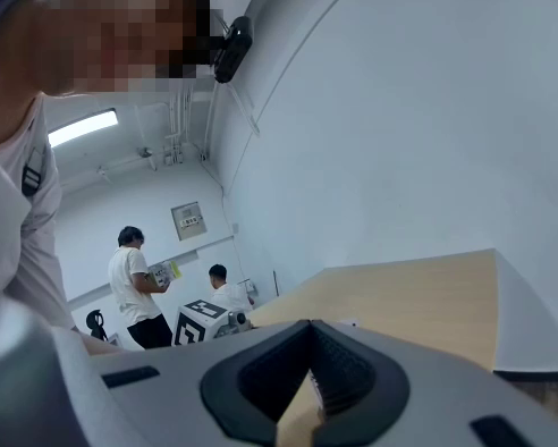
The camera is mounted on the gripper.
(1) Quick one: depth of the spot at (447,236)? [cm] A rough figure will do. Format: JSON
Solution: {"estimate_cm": 47}
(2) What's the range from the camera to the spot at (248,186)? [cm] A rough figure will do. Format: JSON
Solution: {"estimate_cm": 186}
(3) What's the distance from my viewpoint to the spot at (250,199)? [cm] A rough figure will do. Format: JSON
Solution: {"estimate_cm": 192}
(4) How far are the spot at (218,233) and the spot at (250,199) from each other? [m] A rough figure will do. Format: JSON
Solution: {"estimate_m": 1.07}
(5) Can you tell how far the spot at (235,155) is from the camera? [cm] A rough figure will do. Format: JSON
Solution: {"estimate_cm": 195}
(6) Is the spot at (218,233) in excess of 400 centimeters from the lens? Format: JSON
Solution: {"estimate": false}
